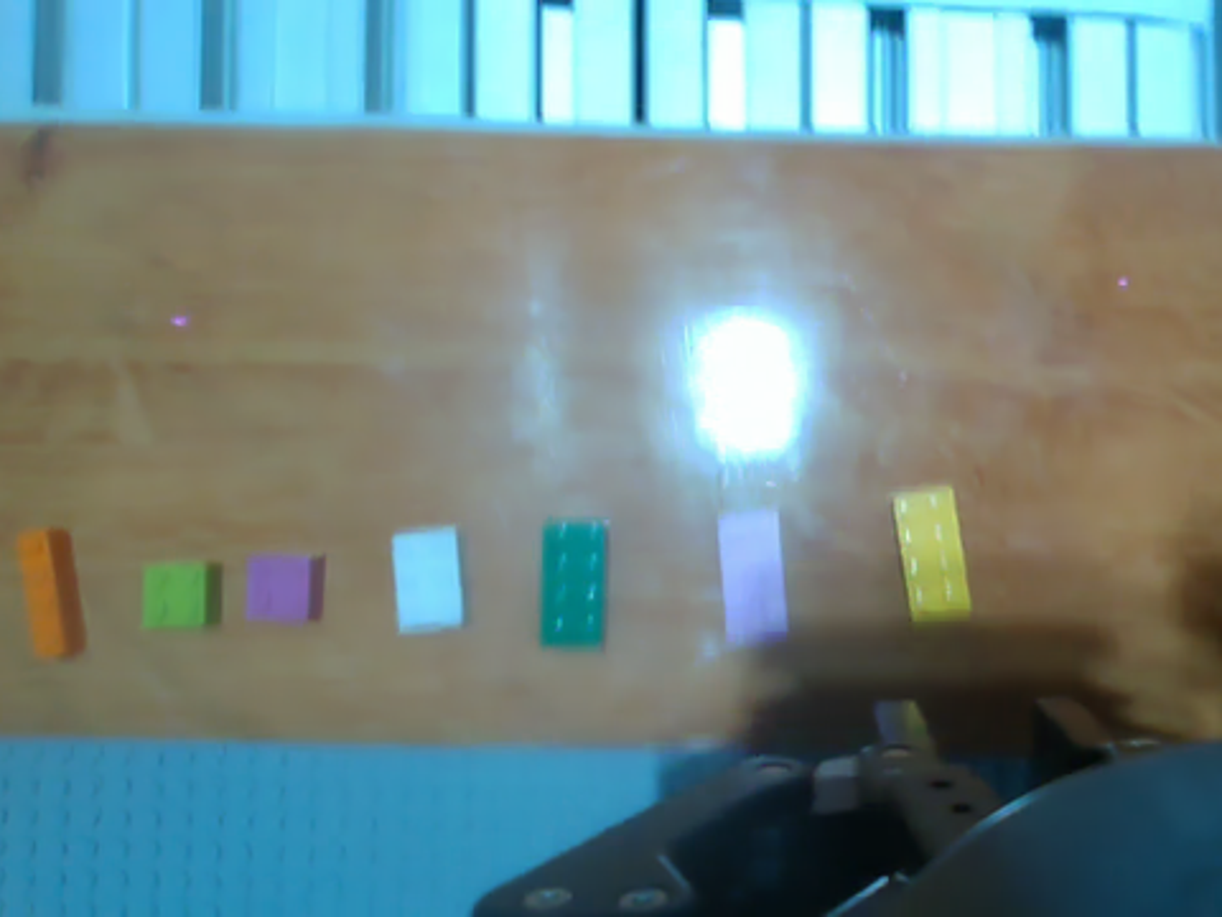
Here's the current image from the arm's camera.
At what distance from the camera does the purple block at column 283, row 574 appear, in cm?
Around 29.8 centimeters.

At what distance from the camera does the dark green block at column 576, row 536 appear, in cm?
Around 30.0 centimeters.

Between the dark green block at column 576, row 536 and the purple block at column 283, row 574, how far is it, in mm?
Best guess: 75 millimeters.

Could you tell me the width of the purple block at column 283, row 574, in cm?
Roughly 1.8 centimeters.

